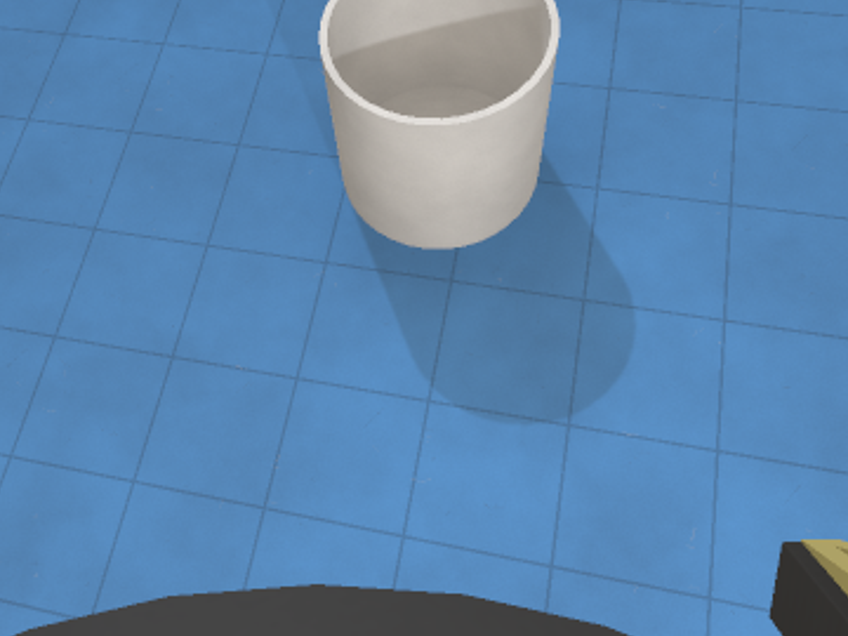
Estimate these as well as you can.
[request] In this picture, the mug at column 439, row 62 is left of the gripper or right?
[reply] right
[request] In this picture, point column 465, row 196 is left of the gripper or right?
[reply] right
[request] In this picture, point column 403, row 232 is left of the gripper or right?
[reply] right
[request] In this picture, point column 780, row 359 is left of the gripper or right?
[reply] right
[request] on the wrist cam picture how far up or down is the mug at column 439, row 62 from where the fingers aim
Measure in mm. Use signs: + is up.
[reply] 28
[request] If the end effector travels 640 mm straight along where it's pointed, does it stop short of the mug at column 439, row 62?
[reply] no
